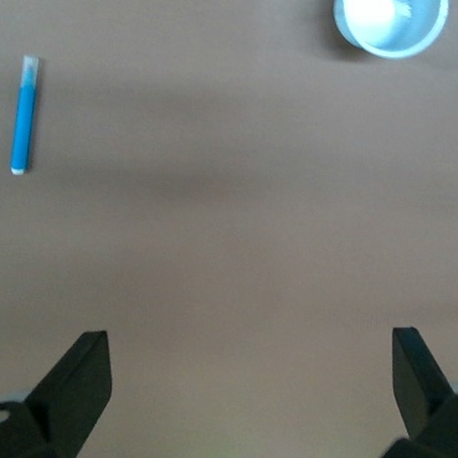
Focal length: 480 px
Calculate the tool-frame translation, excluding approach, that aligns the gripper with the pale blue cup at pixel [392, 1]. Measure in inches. Go 5.1 in to the right and 7.4 in up.
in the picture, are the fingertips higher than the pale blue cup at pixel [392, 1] No.
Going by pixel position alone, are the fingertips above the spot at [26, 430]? Yes.
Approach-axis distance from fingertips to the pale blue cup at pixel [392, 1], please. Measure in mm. 360 mm ahead.
